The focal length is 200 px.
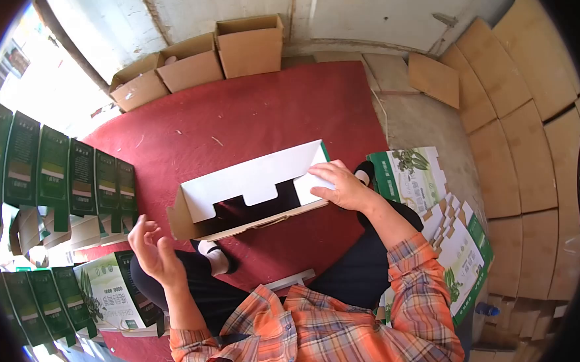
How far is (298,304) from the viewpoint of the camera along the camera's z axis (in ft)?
1.194

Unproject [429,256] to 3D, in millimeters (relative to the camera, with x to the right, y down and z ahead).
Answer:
(251, 135, 281)

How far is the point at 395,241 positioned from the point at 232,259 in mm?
602

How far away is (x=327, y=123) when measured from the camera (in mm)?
859

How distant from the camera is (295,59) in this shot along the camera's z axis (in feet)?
3.080

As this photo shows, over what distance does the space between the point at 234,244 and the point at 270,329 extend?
0.485 metres

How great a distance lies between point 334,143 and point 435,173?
0.570m

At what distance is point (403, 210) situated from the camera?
43.9 centimetres

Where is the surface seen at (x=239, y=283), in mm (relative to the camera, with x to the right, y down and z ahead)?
(-195, 404, 703)

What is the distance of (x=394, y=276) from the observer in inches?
12.87

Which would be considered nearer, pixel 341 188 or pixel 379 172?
pixel 341 188

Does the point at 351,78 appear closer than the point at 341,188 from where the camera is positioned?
No

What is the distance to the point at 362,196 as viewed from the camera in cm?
35.0

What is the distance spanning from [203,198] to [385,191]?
70.5cm

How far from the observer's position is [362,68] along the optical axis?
85.1 cm

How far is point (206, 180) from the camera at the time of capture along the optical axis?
43.0cm

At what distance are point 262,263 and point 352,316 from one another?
50.5cm

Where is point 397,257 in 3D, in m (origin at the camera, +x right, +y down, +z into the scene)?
(0.200, 0.142, 0.318)

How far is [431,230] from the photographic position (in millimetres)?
731

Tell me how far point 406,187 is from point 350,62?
2.160 feet

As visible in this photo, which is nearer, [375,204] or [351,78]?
[375,204]
